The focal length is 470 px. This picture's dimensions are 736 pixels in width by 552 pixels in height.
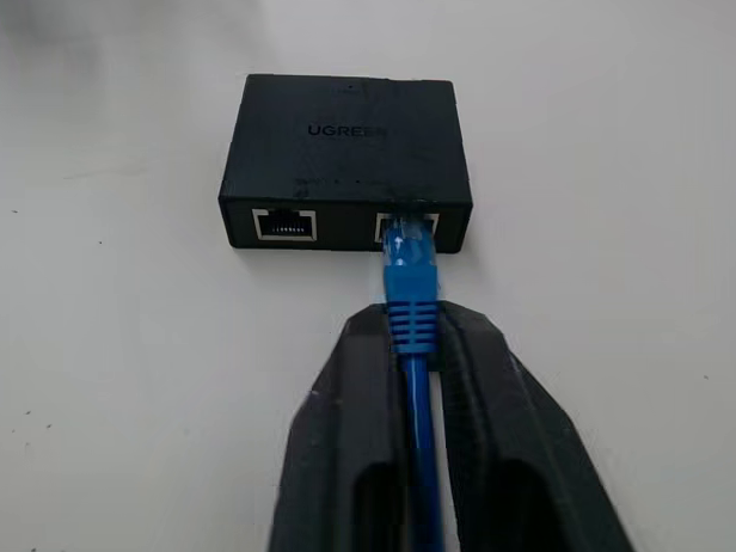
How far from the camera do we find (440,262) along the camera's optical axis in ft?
0.378

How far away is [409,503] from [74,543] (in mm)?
57

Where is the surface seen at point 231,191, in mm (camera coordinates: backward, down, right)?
(-101, -18, -29)

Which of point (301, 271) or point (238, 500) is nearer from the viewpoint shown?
point (238, 500)

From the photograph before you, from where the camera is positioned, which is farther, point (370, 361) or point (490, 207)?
point (490, 207)

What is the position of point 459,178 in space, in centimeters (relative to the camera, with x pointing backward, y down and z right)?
(-10.7, -2.2, 2.1)

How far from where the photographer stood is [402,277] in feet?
0.317

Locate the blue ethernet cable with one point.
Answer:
(408, 288)

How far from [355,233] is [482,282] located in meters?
0.032

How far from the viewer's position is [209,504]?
8.2 centimetres

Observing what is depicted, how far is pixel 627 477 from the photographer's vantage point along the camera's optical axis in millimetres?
90

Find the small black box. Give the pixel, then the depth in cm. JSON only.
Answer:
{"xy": [344, 155], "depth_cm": 10.8}

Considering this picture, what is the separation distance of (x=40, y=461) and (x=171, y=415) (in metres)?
0.024

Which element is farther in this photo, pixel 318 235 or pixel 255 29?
pixel 255 29

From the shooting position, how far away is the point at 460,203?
0.339 feet

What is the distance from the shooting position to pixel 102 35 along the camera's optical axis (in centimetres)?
16.0

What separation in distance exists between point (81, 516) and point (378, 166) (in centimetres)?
8.9

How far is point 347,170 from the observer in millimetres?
106

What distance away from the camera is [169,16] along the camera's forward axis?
0.167 m
